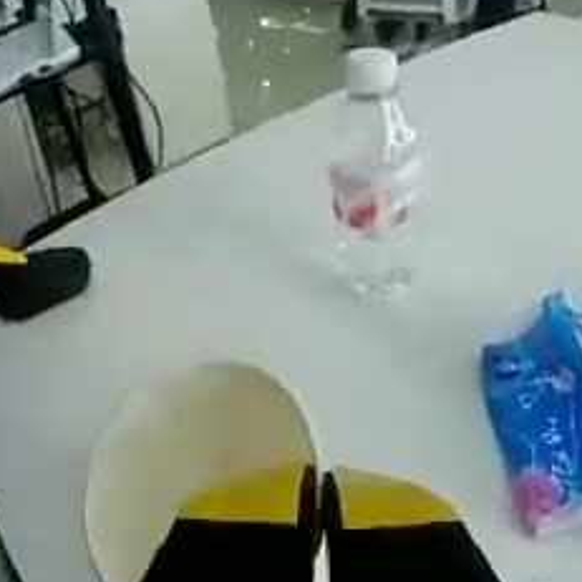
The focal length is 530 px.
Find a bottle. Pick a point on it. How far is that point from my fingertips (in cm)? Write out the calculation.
Where the fingertips would meet: at (361, 454), depth ≈ 12.8 cm
Bottle: at (374, 170), depth ≈ 32.0 cm
Forward = object depth - fingertip depth = 32.0 - 12.8 = 19.2 cm
Right of the fingertips ≈ 2.3 cm
Down from the fingertips ≈ -9.6 cm
Total distance = sqrt(forward^2 + right^2 + down^2) = sqrt(19.2^2 + 2.3^2 + (-9.6)^2) = 21.6 cm
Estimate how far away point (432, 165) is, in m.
0.530
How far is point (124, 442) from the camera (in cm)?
14.1
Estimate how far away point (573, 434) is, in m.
0.251
